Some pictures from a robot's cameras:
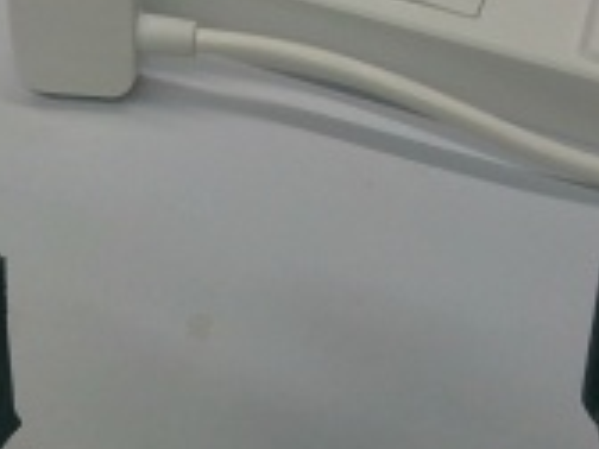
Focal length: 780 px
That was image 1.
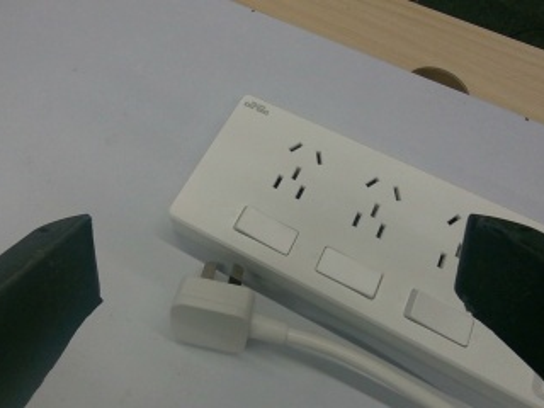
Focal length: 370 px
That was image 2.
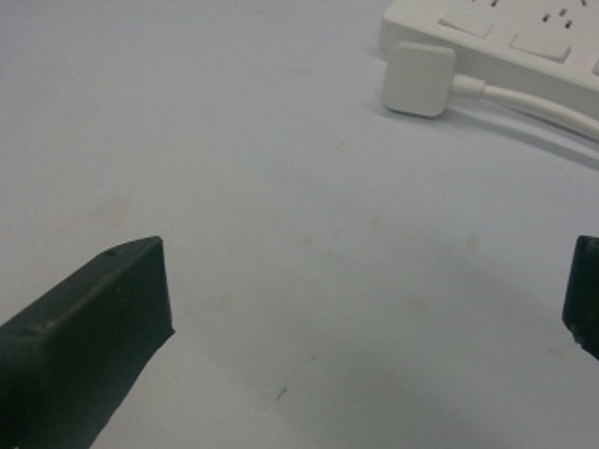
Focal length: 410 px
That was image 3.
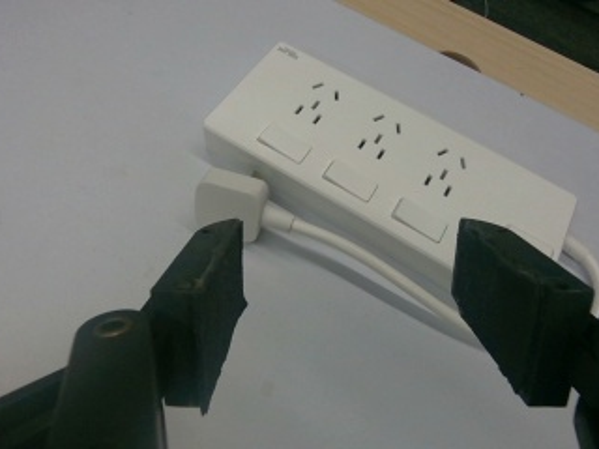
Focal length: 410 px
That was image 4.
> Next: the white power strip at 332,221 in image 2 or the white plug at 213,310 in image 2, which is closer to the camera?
The white plug, it seems.
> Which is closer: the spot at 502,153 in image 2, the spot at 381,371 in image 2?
The spot at 381,371 in image 2 is closer to the camera.
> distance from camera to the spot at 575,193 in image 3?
Maybe 7.6 inches.
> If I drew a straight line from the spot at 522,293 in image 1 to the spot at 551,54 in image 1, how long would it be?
~2.6 inches
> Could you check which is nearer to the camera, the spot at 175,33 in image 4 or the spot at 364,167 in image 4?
The spot at 364,167 in image 4 is in front.
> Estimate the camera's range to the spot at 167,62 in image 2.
The depth is 9.8 inches.
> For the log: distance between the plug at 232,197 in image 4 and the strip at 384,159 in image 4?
Roughly 3.6 inches.
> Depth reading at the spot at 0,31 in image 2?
Depth: 9.8 inches.
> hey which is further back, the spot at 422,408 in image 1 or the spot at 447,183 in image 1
I think the spot at 447,183 in image 1.
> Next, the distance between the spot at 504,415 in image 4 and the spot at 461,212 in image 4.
Approximately 4.3 inches.
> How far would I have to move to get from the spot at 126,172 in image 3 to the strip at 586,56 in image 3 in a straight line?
Looks like 10.3 inches.
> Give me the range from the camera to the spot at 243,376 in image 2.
Estimated at 7.0 inches.
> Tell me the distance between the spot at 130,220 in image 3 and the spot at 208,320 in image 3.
Roughly 3.0 inches in a straight line.
